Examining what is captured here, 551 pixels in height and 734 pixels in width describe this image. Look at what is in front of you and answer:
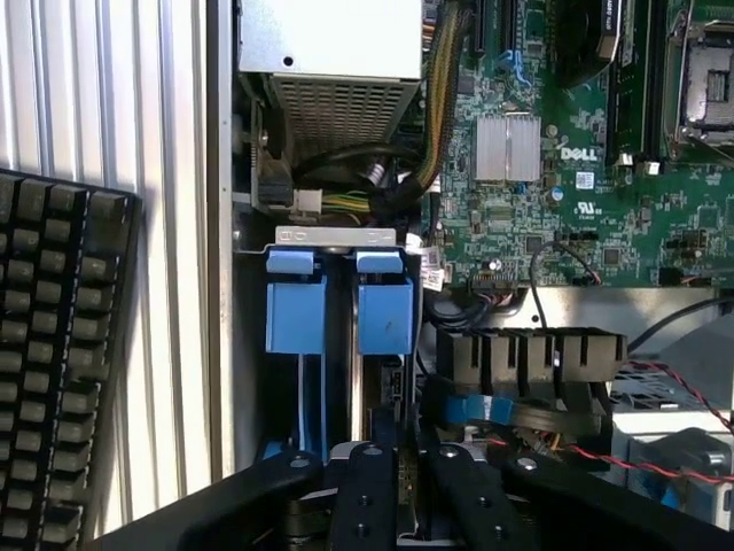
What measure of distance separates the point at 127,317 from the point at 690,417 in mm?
359

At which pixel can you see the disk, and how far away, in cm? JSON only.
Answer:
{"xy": [383, 316], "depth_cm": 17.0}

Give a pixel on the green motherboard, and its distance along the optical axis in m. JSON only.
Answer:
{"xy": [574, 149], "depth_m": 0.313}

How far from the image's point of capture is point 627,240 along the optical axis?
322 mm

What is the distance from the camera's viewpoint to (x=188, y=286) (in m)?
0.32

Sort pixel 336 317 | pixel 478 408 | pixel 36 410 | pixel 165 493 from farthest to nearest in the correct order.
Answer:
1. pixel 165 493
2. pixel 36 410
3. pixel 478 408
4. pixel 336 317

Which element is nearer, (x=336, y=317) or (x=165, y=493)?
(x=336, y=317)

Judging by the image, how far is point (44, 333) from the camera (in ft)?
0.93

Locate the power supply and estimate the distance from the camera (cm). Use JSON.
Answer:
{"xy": [333, 56], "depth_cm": 15.3}

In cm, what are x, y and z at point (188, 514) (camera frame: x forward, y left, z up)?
(8.1, 3.2, -4.3)

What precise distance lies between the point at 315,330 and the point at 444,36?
0.518 ft

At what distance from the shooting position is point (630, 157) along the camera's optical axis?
0.30 m

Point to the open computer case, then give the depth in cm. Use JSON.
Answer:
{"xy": [223, 286], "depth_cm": 15.2}

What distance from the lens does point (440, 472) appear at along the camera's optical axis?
99 millimetres

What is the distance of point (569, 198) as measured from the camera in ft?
1.03

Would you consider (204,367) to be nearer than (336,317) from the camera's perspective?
No

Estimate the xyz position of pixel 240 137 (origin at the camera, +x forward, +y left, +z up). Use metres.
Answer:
(0.168, 0.047, 0.054)

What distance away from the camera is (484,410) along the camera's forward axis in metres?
0.23

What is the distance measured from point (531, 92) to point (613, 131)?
0.06 metres

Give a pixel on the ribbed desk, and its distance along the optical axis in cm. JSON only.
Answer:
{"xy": [171, 115], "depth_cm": 31.2}

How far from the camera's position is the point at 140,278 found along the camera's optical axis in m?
0.32

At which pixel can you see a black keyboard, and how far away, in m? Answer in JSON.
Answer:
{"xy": [56, 366], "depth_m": 0.286}

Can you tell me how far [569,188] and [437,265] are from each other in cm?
14.0
